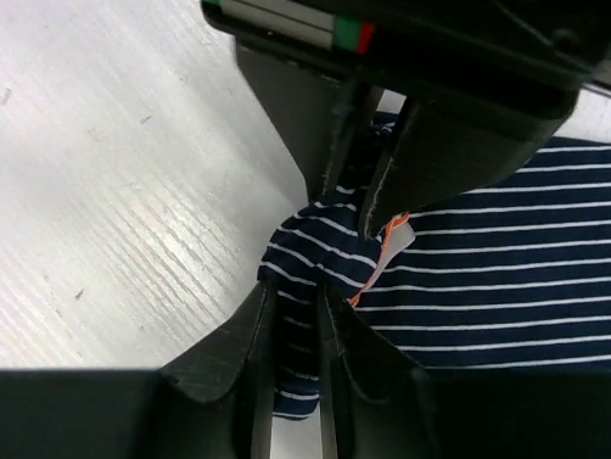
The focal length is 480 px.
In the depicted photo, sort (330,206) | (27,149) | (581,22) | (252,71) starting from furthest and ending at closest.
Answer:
1. (27,149)
2. (330,206)
3. (252,71)
4. (581,22)

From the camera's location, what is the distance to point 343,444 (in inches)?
2.80

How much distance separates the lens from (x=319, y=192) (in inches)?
5.29

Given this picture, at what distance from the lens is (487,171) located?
8.6 centimetres

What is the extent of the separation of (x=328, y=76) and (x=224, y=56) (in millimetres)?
97

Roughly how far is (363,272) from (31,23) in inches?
5.52

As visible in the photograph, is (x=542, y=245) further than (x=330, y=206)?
Yes

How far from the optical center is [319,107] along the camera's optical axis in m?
0.090

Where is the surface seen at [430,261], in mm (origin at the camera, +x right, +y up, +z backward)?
(43, -11, -167)

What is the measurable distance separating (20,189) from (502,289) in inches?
6.77

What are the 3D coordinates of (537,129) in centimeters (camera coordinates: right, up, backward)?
(3.3, 1.4, -6.9)

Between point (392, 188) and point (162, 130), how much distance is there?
9.2cm

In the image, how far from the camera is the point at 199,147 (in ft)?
0.543

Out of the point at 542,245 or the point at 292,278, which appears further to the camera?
the point at 542,245

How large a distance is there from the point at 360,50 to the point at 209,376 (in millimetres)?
55

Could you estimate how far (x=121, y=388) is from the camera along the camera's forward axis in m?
0.033

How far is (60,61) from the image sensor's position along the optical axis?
0.162 metres

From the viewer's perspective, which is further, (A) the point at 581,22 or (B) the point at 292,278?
(B) the point at 292,278

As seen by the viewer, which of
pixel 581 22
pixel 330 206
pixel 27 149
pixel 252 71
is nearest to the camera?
pixel 581 22

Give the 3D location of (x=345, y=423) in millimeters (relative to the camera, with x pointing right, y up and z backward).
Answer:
(6, -28, -70)

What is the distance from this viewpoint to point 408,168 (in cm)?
9.8

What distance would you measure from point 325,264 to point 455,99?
82 millimetres

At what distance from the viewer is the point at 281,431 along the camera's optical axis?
17.4 cm
